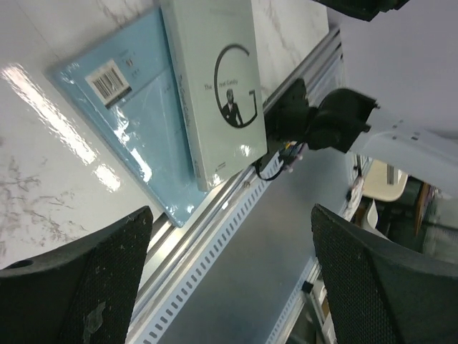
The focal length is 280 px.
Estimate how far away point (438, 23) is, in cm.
52.4
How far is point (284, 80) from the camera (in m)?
0.500
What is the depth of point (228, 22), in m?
0.332
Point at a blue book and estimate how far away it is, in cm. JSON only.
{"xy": [119, 84], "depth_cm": 26.1}
